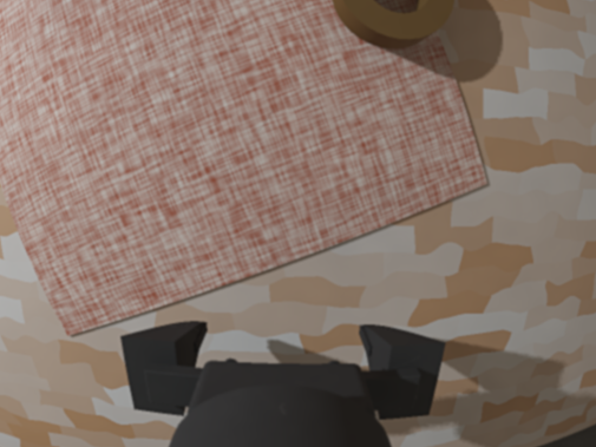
Prompt: Has the point at [535, 106] got more than 7.9 centimetres of space between it and the camera?
Response: Yep.

Prompt: Has the point at [302, 290] got more than 40 centimetres of space between it and the camera?
Response: Nope.

Prompt: Has the point at [395, 76] got more than 7 centimetres of space between it and the camera?
Response: Yep.

Prompt: Has the point at [424, 61] got more than 7.8 centimetres of space between it and the camera?
Response: Yep.

Prompt: Has the point at [269, 268] got more than 44 centimetres of space between it and the camera?
Response: Nope.

Prompt: Has the point at [506, 148] got more than 40 centimetres of space between it and the camera?
Response: Nope.

Prompt: Estimate how far from the lens the point at [367, 297] is. (in centimeters)
Response: 19.4 centimetres.

Prompt: Can you estimate how far the point at [506, 148] is from the point at [424, 61] (centimeters)?
Response: 6.5 centimetres.

